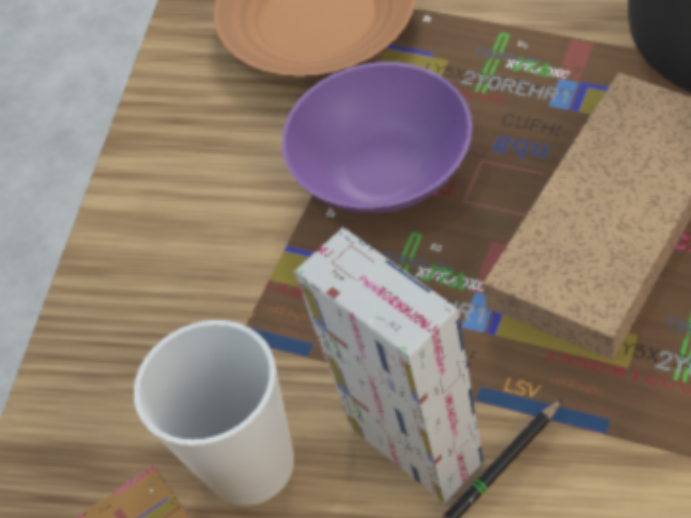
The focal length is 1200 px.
Estimate how far the box @ (394, 361) lies from the plate @ (315, 4) in the physical scene.
[1] 478 millimeters
[2] 1835 millimeters
[3] 3596 millimeters
[4] 936 millimeters
1
Between point (104, 91) and the box @ (394, 361), which is nearer the lens?
[1] the box @ (394, 361)
[2] point (104, 91)
1
If I'm looking through this camera, how far away is the plate @ (315, 4)?
[1] 582 millimeters
[2] 1014 millimeters
2
